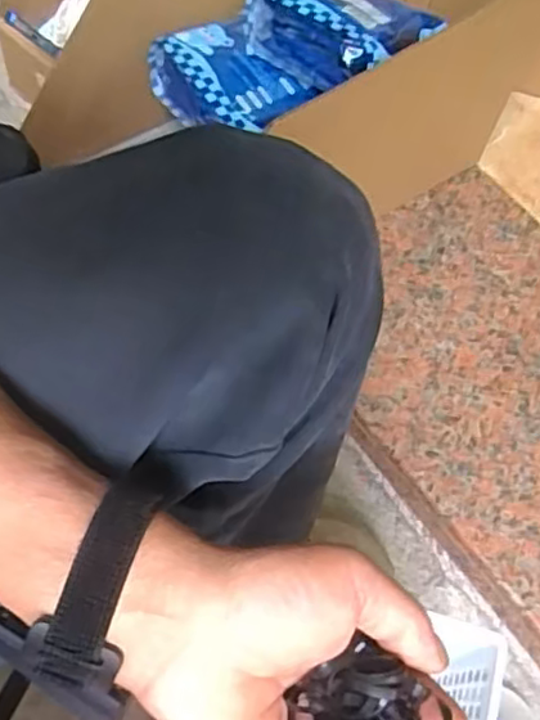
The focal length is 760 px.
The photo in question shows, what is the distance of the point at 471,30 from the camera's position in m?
0.620

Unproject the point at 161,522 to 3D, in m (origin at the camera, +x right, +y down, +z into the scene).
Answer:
(-0.041, 0.062, 0.280)

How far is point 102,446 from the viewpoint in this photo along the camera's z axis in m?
0.318

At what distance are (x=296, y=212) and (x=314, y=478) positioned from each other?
19.8cm

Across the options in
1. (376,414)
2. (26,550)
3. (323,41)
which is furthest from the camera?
(376,414)

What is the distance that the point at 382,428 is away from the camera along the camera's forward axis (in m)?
0.708

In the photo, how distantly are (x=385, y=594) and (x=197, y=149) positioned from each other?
198 mm

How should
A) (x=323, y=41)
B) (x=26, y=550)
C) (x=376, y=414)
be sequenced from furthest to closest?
(x=376, y=414) > (x=323, y=41) > (x=26, y=550)

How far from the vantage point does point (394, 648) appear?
303mm

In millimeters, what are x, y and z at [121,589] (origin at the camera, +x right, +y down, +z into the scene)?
(-54, 83, 266)

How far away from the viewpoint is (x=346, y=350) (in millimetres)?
330

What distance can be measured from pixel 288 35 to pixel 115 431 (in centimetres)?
42.7

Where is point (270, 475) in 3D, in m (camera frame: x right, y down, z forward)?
(-0.001, 0.056, 0.365)

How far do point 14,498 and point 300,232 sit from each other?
14.9 cm

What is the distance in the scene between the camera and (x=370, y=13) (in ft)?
2.020

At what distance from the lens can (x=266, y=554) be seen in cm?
28.2

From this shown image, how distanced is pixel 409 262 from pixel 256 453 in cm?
52.5

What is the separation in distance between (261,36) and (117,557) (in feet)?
1.637

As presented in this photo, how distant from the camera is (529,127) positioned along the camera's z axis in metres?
0.971

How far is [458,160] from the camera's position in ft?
2.742

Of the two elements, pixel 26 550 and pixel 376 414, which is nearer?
pixel 26 550
